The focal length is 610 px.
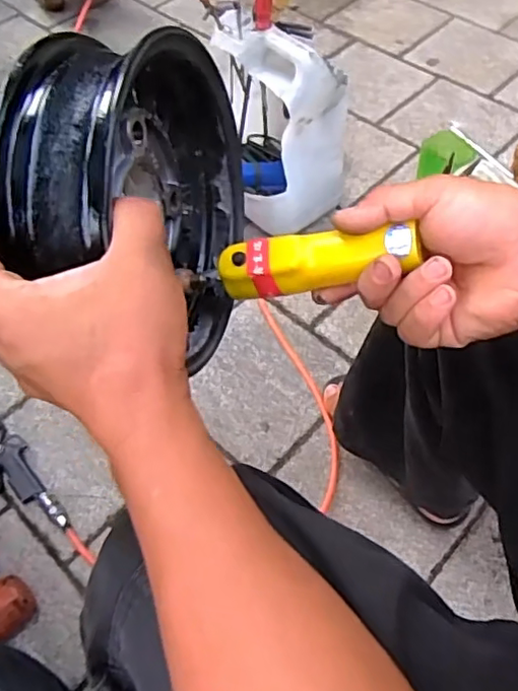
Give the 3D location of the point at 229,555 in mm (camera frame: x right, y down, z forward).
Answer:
(-13, 90, 268)

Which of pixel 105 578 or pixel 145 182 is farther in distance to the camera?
pixel 145 182

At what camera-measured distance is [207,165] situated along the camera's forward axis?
0.480 metres

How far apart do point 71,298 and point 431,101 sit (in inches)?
50.09

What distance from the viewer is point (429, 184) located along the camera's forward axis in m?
0.369

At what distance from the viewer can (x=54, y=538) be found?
84.1 centimetres

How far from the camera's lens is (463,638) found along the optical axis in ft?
1.141

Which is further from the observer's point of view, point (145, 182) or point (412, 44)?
point (412, 44)

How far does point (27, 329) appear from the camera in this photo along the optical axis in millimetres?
284

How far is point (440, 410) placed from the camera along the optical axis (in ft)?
1.853

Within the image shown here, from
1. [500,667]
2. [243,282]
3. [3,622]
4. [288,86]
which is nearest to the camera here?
[500,667]

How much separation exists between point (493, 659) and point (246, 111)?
1.002m

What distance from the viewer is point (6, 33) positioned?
1.489m

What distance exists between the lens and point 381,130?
1.298m

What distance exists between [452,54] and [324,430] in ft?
3.525

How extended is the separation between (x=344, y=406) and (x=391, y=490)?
18.2 centimetres

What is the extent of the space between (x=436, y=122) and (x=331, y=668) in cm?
126.6

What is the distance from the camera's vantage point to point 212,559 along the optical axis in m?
0.266

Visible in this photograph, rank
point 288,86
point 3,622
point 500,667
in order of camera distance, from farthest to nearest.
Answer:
1. point 288,86
2. point 3,622
3. point 500,667

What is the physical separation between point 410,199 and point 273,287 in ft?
0.369

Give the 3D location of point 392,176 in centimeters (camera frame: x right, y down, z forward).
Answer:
(27.0, -34.3, 121.3)

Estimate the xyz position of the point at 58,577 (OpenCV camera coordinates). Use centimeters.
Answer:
(-25.6, 29.6, 81.4)

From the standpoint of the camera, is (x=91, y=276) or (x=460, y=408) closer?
(x=91, y=276)
